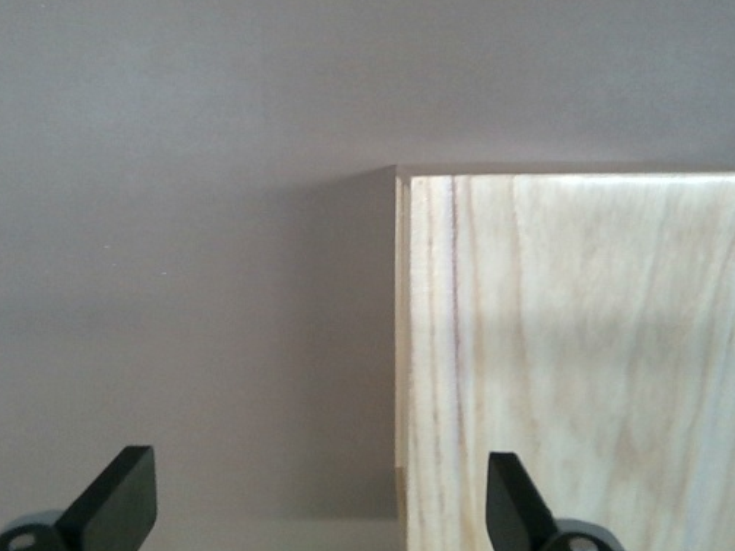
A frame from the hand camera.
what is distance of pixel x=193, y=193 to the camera 58 cm
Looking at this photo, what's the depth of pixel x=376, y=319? 61 cm
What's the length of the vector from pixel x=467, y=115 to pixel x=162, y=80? 31 cm
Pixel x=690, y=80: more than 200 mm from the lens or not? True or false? true
